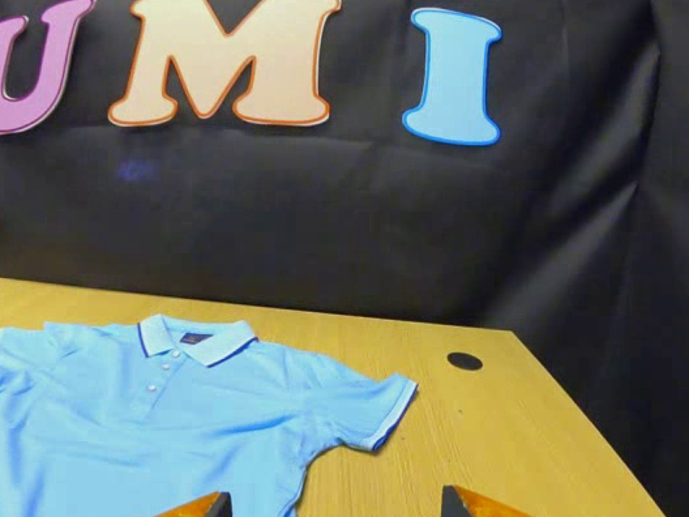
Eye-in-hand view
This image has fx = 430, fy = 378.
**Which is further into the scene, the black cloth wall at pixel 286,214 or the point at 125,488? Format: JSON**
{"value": "black cloth wall at pixel 286,214"}

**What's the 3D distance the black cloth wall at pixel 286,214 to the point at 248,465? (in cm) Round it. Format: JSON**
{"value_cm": 45}

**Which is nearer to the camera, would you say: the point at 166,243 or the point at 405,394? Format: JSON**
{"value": "point at 405,394"}

